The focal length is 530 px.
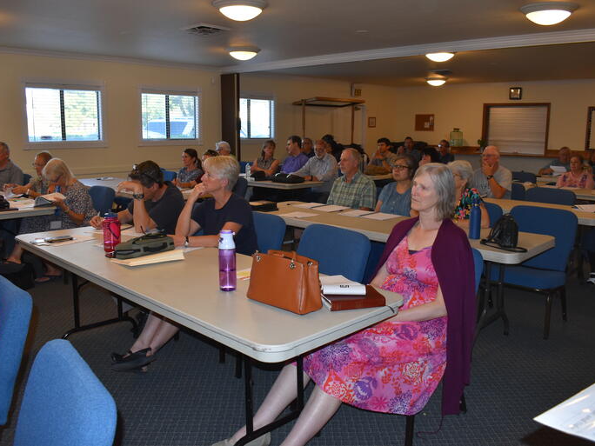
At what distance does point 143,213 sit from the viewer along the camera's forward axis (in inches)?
136

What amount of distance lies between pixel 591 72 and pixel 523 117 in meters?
2.26

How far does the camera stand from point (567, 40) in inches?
263

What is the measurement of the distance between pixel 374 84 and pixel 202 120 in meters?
5.53

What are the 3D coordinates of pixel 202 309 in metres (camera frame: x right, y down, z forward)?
(-0.36, 0.33, 2.00)

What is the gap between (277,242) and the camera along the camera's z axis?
3.34 meters

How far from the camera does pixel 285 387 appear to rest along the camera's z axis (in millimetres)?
2266

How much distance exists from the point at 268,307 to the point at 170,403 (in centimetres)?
120

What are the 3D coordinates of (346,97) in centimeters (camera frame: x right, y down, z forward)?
(126, -321, 1352)

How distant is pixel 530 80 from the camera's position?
12.7 meters

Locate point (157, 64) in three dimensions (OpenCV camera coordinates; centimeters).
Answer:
(-260, -295, 983)

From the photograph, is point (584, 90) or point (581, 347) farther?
point (584, 90)

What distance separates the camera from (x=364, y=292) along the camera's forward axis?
2016 millimetres

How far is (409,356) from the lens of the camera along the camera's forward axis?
220cm

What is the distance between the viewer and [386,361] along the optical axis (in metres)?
2.16

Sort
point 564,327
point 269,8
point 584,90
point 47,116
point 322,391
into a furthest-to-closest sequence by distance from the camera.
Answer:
point 584,90
point 47,116
point 269,8
point 564,327
point 322,391

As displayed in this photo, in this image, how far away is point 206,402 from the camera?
9.41ft

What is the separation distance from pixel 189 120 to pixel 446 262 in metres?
9.11

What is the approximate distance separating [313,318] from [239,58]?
22.4 feet

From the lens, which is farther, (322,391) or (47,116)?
(47,116)

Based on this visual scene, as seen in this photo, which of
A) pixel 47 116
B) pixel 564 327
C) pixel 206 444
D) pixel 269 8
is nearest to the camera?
pixel 206 444

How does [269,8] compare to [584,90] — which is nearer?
[269,8]

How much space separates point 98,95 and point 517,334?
7987 mm
